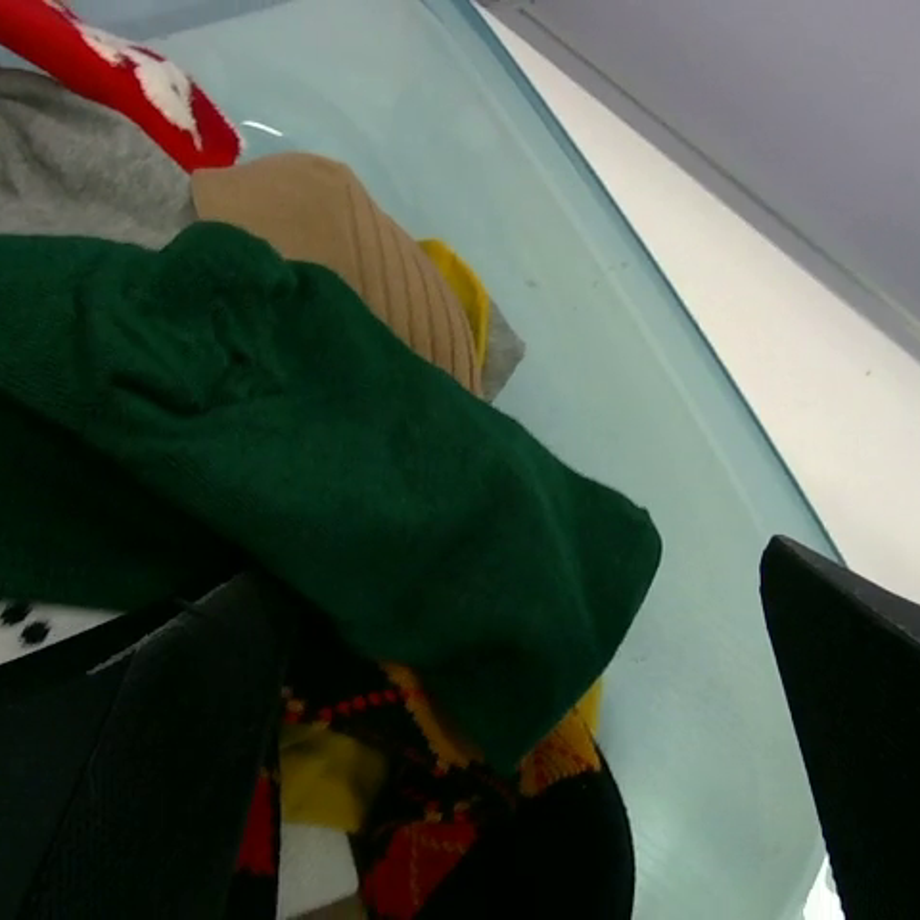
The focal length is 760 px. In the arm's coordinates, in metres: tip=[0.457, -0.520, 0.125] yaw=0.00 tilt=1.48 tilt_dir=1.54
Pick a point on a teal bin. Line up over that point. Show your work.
Teal bin: at (403, 91)
Going straight down, the gripper lands at: (531, 556)
Error right in the picture ≈ -0.040 m
Error up in the picture ≈ 0.286 m
Picture right, in the arm's axes = (cos(yaw), sin(yaw)) = (cos(0.00), sin(0.00)) = (1.000, 0.000)
Picture up, in the arm's axes = (-sin(yaw), cos(yaw)) = (0.000, 1.000)
Move = error right × picture right + error up × picture up = -0.040 × (1.000, 0.000) + 0.286 × (0.000, 1.000) = (-0.040, 0.286) m
Goal = tip + move = (0.457, -0.520) + (-0.040, 0.286) = (0.417, -0.234) m
Distance to move = √((-0.040)² + 0.286²) = 0.289 m
Lined up before the move (within 0.02 m)? 0.289 ≥ 0.02, so no
